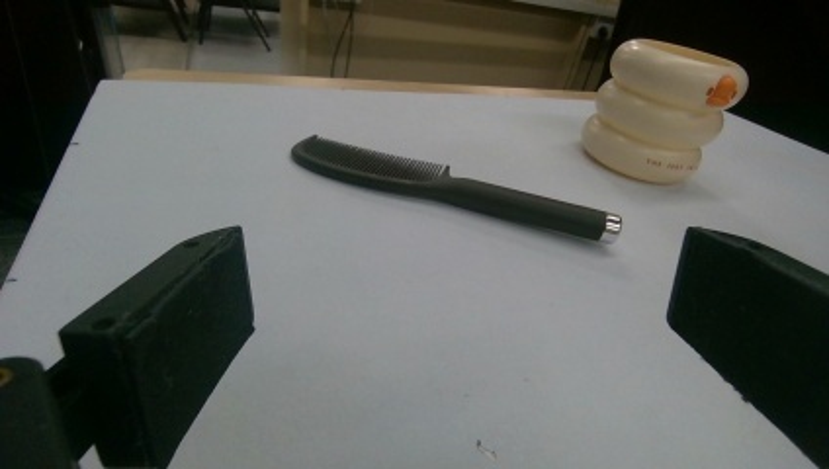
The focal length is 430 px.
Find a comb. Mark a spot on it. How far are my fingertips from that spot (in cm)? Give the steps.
Where the fingertips would meet: at (452, 242), depth ≈ 11.2 cm
Comb: at (415, 178), depth ≈ 27.7 cm
Ahead = object depth − fingertip depth = 27.7 − 11.2 = 16.5 cm
Right of the fingertips ≈ -0.9 cm
Down from the fingertips ≈ -3.9 cm
Total distance = √(ahead² + right² + down²) = √(16.5² + (-0.9)² + (-3.9)²) = 17.0 cm
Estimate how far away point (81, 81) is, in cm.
113.5
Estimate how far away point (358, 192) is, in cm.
27.0
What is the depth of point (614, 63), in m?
0.353
